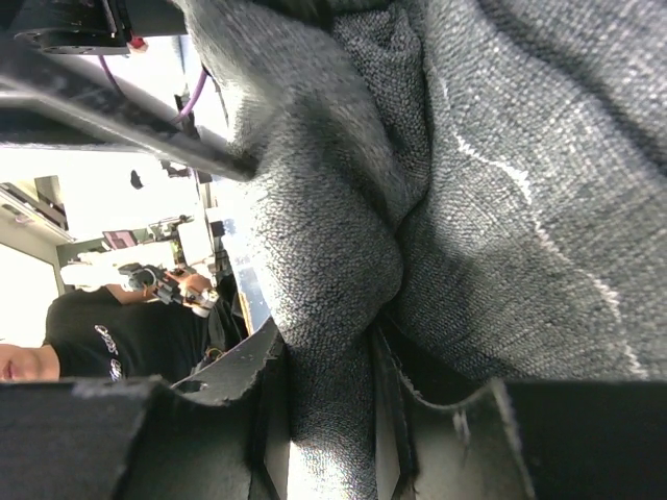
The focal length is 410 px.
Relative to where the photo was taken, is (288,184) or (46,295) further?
(46,295)

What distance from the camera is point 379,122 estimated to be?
0.094 meters

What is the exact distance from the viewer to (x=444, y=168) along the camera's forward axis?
0.316 feet

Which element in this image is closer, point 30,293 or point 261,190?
point 261,190

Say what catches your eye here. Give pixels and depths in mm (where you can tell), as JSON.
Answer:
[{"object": "napkin", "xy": [469, 208], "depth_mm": 92}, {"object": "black shirt", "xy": [126, 335]}]

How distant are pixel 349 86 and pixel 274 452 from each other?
7.9cm

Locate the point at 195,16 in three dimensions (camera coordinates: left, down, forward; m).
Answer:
(0.031, -0.052, 0.088)

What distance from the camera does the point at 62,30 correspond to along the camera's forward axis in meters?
0.279

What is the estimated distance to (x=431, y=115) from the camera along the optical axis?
0.096 meters

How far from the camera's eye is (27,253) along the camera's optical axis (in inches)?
133.10

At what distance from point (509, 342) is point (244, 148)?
0.076 metres

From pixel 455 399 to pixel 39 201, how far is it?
4126 millimetres

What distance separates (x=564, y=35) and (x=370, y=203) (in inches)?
2.09

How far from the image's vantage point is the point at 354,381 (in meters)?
0.108

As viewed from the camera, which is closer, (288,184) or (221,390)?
(221,390)

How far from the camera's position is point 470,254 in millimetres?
97

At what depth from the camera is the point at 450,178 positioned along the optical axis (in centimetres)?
9.5

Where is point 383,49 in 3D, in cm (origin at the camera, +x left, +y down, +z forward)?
(-1.0, -4.7, 9.3)
